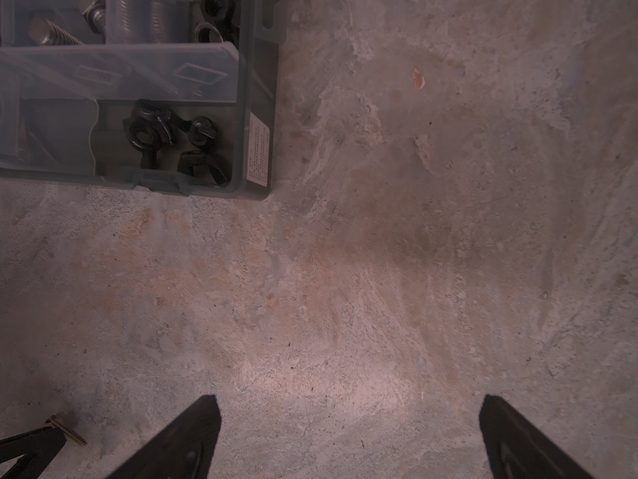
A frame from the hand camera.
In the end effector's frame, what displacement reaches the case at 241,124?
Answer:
Left: 2.2 inches, then up: 3.2 inches, then forward: 3.8 inches
